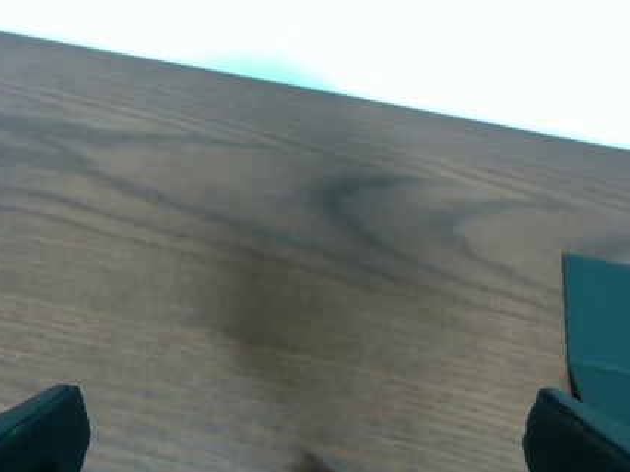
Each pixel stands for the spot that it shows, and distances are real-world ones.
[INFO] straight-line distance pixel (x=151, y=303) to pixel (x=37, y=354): 0.071 meters
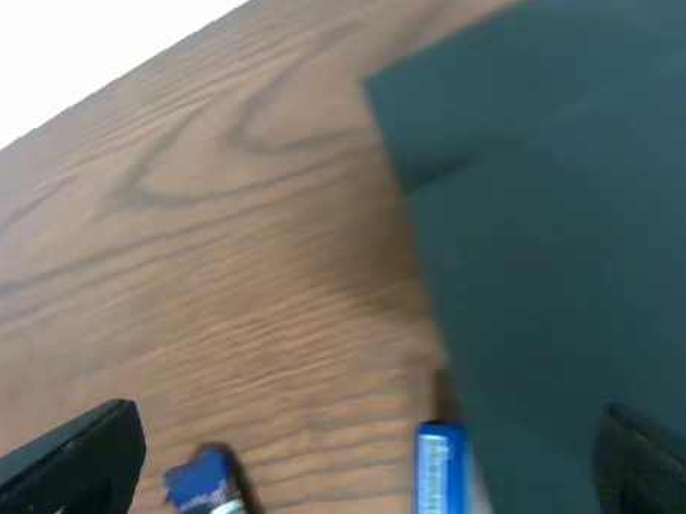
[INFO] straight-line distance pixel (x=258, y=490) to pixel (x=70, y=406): 0.141 meters
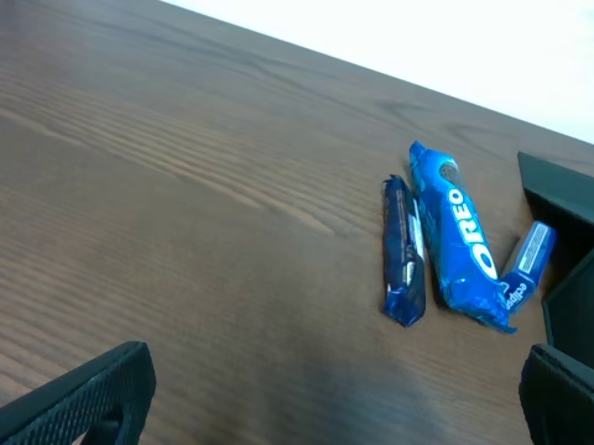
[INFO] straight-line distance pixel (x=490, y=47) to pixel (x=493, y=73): 0.035 meters
